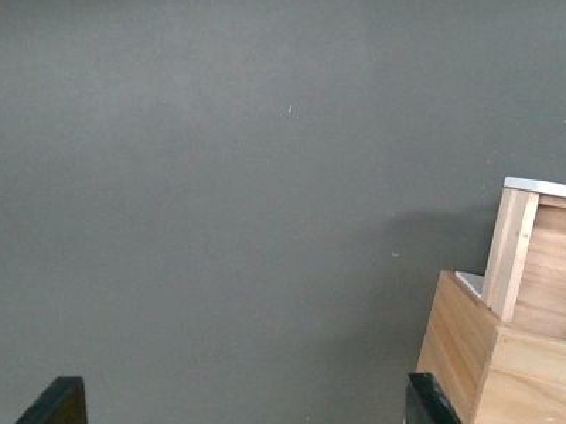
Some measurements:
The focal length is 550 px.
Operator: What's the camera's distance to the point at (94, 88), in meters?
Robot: 0.631 m
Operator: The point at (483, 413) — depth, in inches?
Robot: 17.0 in
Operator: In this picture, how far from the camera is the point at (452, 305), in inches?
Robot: 22.1 in
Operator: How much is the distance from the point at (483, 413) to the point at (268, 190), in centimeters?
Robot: 32.3 cm
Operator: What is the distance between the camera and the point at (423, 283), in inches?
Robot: 24.9 in
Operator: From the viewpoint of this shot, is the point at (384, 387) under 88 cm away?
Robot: Yes
